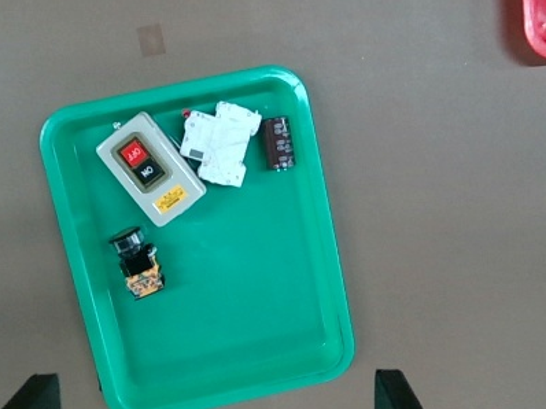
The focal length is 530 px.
I'd like to know the width of the green tray. I need it in centimetres.
25.9 cm
